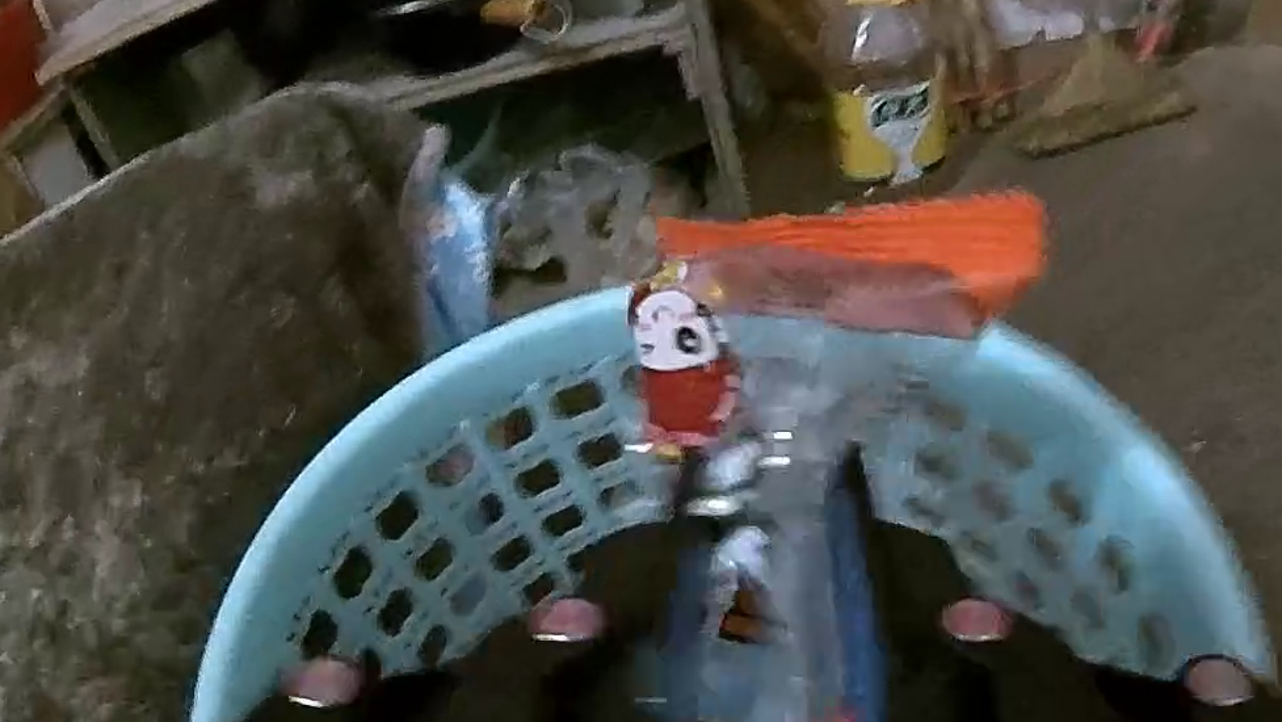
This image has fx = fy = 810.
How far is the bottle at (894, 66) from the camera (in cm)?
104.7
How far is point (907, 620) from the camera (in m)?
0.080
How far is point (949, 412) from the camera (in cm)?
22.2
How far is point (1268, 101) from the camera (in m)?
1.150
